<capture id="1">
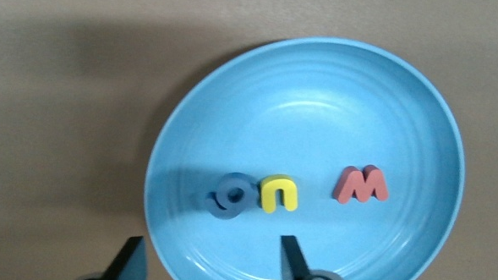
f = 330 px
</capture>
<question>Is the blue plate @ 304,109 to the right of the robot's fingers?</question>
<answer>Yes</answer>
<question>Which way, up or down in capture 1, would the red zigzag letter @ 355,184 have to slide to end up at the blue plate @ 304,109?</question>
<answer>Up</answer>
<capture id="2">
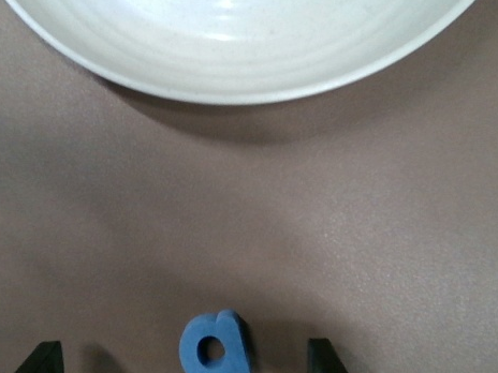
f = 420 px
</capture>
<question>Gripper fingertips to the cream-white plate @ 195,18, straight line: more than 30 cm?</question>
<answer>No</answer>
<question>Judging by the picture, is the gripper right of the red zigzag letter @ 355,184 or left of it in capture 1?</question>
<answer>Left</answer>
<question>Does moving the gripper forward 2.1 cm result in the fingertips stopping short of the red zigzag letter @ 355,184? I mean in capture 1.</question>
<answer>Yes</answer>
